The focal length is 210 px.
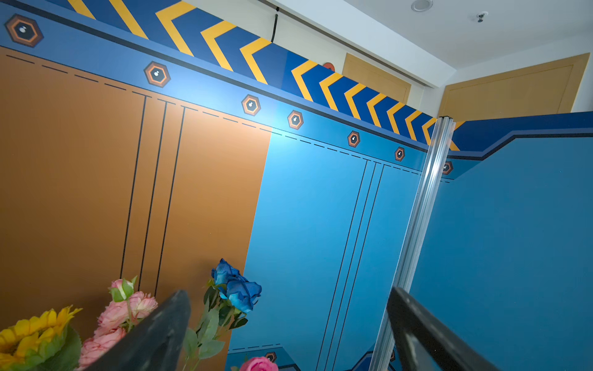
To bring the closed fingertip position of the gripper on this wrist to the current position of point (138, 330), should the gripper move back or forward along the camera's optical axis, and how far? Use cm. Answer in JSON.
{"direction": "back", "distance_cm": 2.7}

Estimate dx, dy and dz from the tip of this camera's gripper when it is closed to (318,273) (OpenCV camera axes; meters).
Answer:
(0.088, 0.219, 0.558)

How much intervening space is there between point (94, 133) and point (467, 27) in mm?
2425

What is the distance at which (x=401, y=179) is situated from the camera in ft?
2.326

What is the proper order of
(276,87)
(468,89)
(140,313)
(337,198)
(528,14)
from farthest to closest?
(468,89) > (528,14) > (337,198) > (276,87) > (140,313)

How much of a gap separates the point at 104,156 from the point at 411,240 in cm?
89.9

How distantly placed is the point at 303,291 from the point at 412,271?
408 mm

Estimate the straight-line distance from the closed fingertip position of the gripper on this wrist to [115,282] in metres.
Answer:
0.356

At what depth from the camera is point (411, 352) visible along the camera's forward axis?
85mm

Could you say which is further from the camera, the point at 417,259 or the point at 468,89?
the point at 468,89

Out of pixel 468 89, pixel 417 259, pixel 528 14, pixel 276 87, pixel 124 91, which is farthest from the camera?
pixel 468 89

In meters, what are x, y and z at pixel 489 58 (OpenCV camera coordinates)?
(1.861, -1.075, 1.929)

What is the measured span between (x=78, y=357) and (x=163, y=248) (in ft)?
0.709

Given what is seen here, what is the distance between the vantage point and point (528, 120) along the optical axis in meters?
0.533

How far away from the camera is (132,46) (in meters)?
0.403

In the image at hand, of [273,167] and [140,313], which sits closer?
[140,313]

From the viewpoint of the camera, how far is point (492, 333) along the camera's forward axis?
0.534 meters

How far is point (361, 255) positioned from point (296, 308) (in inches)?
10.52

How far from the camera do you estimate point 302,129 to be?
1.816 ft

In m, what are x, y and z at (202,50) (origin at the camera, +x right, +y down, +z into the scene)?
(-0.189, -0.263, 0.444)

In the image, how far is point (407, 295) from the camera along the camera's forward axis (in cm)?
9.0

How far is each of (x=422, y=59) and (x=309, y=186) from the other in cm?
236.0

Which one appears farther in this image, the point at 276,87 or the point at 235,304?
the point at 276,87

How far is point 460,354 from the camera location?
6.3cm

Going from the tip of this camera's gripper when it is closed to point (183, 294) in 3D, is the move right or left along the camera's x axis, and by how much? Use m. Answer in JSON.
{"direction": "left", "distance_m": 0.046}

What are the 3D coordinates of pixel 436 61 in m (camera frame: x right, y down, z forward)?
(1.552, -1.192, 2.193)

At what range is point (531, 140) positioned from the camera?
0.521m
